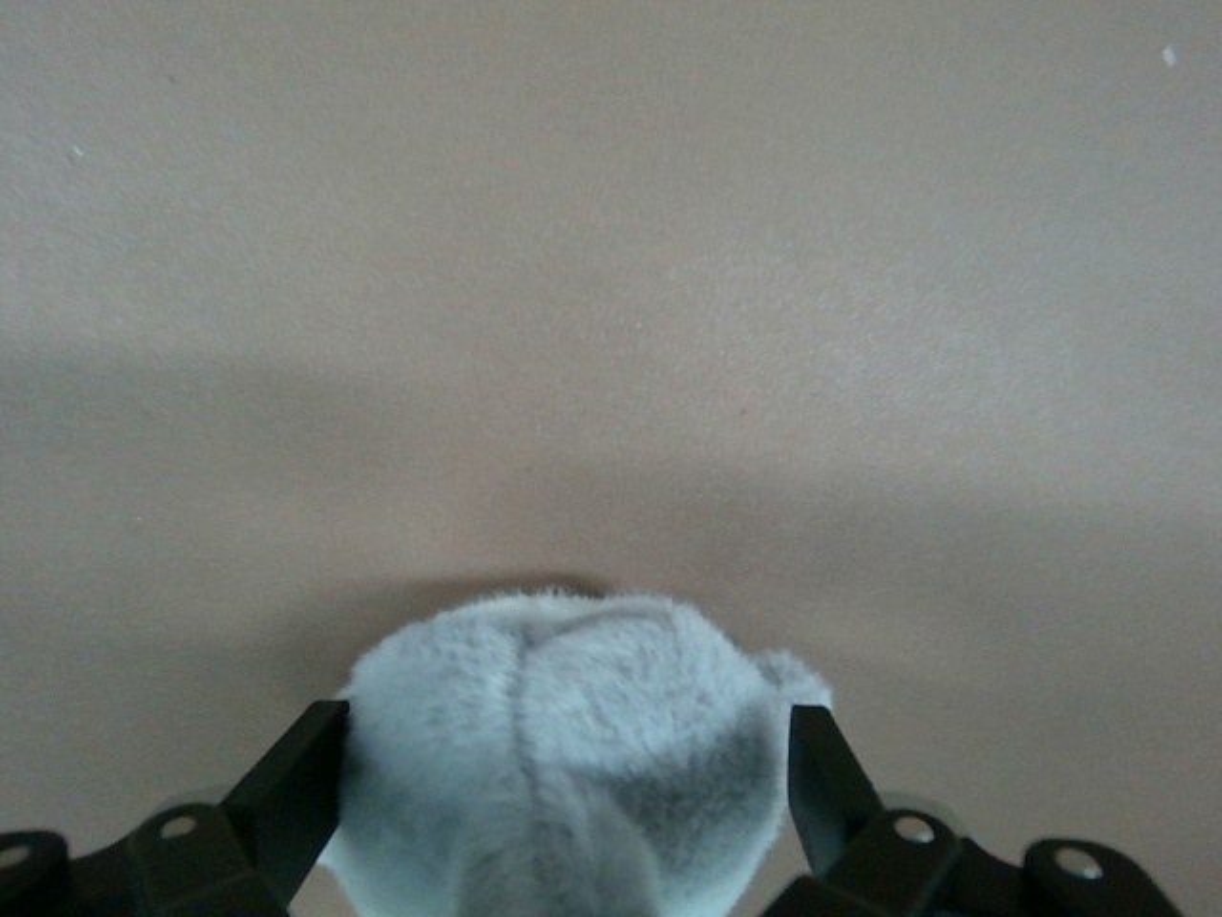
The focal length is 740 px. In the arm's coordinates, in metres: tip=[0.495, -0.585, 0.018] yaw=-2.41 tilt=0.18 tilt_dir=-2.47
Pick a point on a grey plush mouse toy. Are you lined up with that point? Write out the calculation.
Grey plush mouse toy: at (562, 755)
Going straight down, the gripper lands at: (570, 746)
Gap right in the image: about -0.006 m
Gap up in the image: about 0.017 m
Image right, in the arm's axes = (cos(yaw), sin(yaw)) = (cos(-2.41), sin(-2.41)) = (-0.744, -0.668)
Image up, in the arm's axes = (-sin(yaw), cos(yaw)) = (0.668, -0.744)
Move = gap right * image right + gap up * image up = -0.006 * (-0.744, -0.668) + 0.017 * (0.668, -0.744) = (0.016, -0.009) m
Target = tip + move = (0.495, -0.585) + (0.016, -0.009) = (0.511, -0.594) m
Distance to move = sqrt(0.016^2 + (-0.009)^2) = 0.018 m
Lined up (within 0.02 m)? 0.018 < 0.02, so yes
